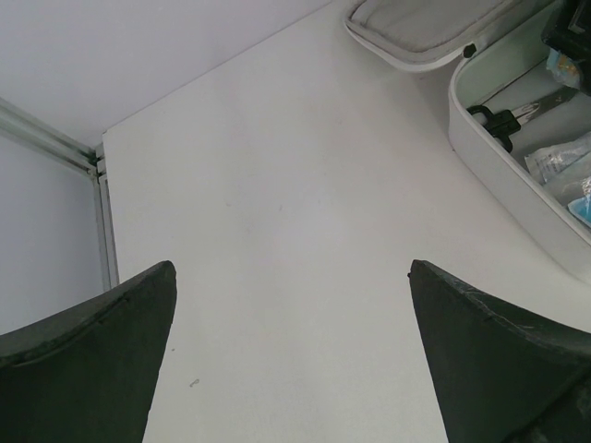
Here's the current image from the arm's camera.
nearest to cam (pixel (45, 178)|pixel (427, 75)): pixel (427, 75)
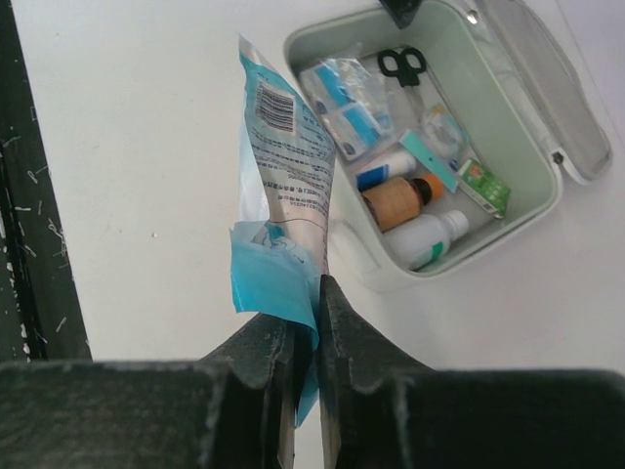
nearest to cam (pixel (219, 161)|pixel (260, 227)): pixel (260, 227)
